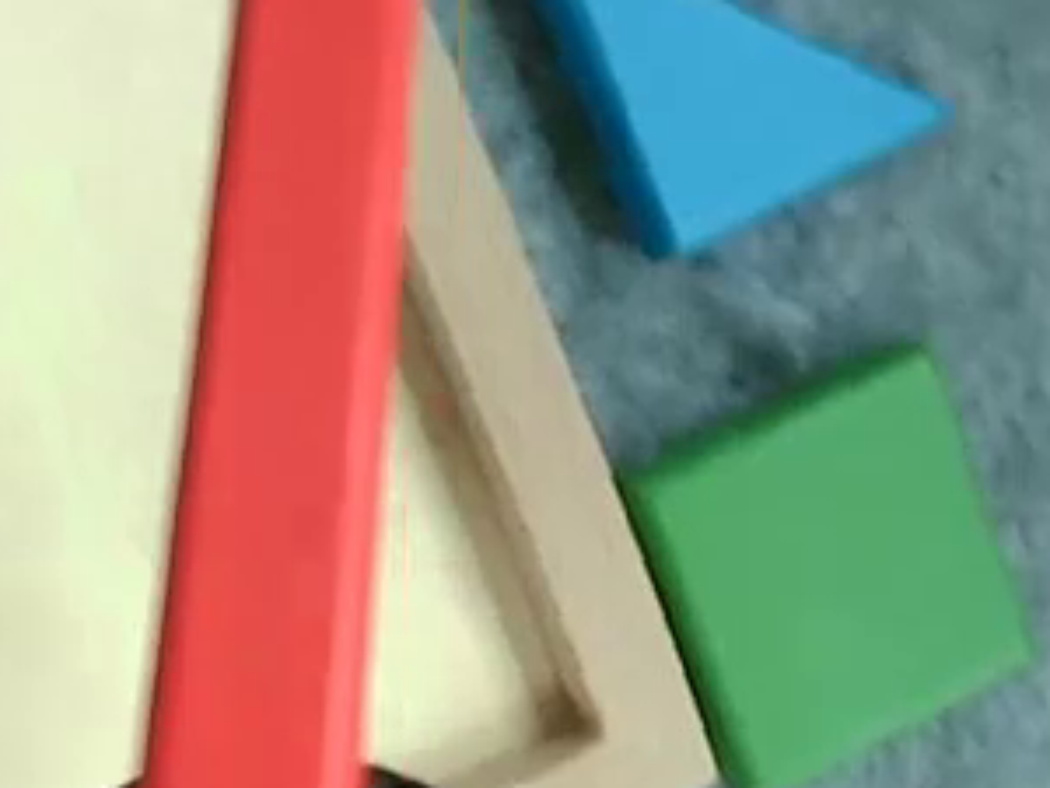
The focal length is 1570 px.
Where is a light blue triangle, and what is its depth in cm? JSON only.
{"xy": [719, 106], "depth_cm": 15.1}
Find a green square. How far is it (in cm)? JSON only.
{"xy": [834, 569], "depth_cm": 15.7}
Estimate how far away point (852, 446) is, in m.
0.16
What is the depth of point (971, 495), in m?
0.16
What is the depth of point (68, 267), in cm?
14.2
